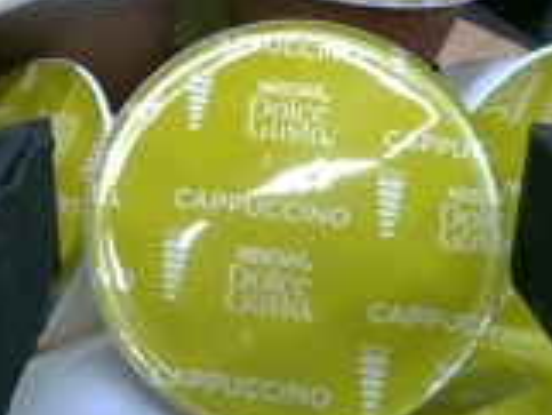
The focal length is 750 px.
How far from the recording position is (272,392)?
8.6cm

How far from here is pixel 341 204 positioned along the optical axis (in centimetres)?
8.4

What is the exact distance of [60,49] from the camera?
0.402 ft

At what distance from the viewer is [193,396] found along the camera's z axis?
0.299 ft

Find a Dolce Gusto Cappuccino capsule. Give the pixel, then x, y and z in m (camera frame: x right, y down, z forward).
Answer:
(296, 224), at (0.002, 0.002, 0.083)

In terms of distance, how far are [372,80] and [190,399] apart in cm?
4.4

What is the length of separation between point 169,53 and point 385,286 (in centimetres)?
7.4

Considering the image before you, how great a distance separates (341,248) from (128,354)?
0.089 feet

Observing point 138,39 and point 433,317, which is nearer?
point 433,317

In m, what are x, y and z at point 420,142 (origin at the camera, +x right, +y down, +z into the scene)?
(0.016, -0.008, 0.086)

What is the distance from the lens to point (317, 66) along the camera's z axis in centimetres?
8.8

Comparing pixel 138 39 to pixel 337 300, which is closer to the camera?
pixel 337 300

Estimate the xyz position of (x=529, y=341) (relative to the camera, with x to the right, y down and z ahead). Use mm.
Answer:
(30, 16, 93)

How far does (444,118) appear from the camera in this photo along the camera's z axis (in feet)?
0.28

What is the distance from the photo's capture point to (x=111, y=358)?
8.4 centimetres

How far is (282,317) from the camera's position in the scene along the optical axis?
8.1cm

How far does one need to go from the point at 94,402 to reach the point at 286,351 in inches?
1.09
